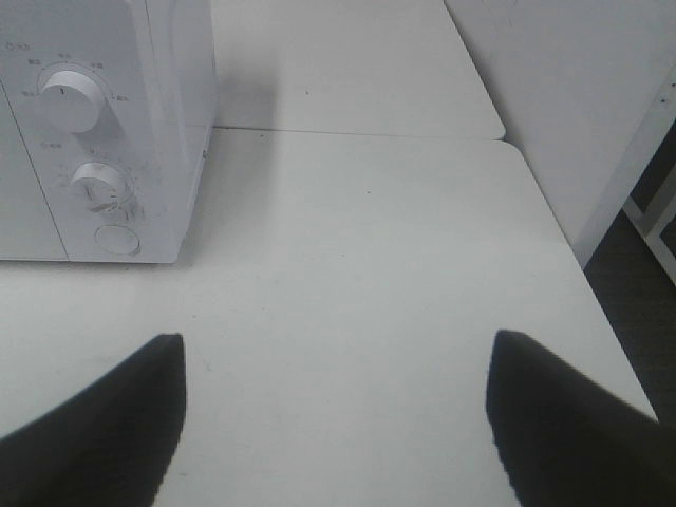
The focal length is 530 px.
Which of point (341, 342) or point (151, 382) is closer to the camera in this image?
point (151, 382)

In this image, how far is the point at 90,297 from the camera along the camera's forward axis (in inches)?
18.57

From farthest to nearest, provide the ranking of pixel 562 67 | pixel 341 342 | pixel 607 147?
pixel 562 67 → pixel 607 147 → pixel 341 342

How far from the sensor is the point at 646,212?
1628 mm

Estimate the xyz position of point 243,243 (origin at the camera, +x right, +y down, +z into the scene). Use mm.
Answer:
(-96, 11, 535)

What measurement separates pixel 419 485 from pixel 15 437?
35.5cm

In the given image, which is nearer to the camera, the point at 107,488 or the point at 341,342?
the point at 107,488

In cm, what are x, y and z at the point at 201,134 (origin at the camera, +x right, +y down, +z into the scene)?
(-14.7, -10.6, 57.1)

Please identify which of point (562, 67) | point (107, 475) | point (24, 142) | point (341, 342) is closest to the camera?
point (107, 475)

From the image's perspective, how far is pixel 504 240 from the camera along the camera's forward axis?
1.877ft

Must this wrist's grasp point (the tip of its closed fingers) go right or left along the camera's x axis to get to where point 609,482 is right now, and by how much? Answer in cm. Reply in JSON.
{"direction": "right", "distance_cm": 3.8}

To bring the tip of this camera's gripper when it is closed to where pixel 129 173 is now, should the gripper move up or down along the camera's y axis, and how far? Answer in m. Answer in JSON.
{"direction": "up", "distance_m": 0.077}

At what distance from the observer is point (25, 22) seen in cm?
32.7

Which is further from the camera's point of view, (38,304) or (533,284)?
(533,284)

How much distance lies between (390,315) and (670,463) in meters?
0.418

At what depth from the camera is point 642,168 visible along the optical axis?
507mm

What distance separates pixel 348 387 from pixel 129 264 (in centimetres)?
23.8

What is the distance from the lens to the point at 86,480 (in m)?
0.074

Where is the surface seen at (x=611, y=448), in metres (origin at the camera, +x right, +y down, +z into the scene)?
(0.038, 0.030, 0.075)

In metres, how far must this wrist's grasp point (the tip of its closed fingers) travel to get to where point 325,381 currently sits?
0.323

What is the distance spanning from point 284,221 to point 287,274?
0.245 ft

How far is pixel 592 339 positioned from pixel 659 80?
0.231m

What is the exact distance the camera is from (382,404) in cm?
42.1

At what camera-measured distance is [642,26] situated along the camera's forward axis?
1.527 feet

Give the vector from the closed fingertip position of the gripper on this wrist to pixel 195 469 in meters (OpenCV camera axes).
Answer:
(-0.100, 0.135, 0.254)

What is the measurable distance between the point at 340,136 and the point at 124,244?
0.323 meters

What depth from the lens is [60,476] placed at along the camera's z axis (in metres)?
0.067
